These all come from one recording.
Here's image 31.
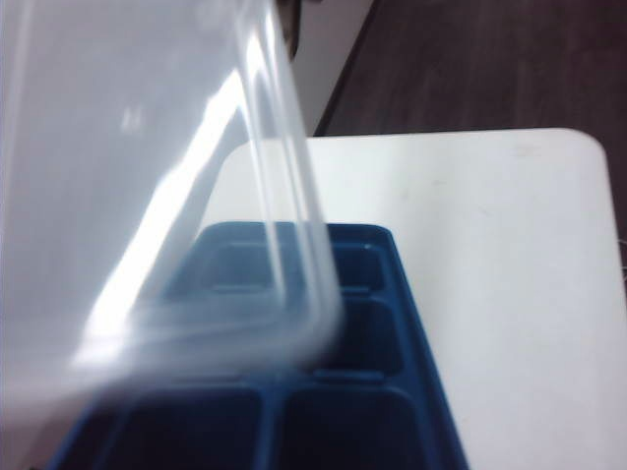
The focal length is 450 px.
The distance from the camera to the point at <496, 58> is 70 inches.
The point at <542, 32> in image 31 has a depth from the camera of 71 inches.
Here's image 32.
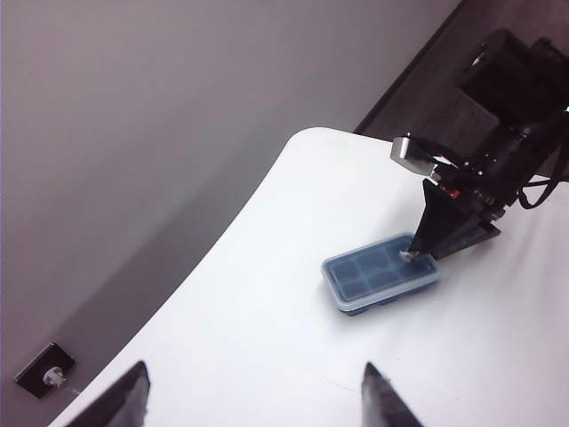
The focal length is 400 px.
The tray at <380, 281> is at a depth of 17 inches.
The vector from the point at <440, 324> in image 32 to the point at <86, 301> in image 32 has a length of 27 inches.
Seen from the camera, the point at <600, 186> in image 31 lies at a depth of 17 inches.
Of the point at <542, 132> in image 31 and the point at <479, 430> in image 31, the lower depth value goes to the point at <479, 430> in image 31.
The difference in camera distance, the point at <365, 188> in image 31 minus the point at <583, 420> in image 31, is 8 inches.
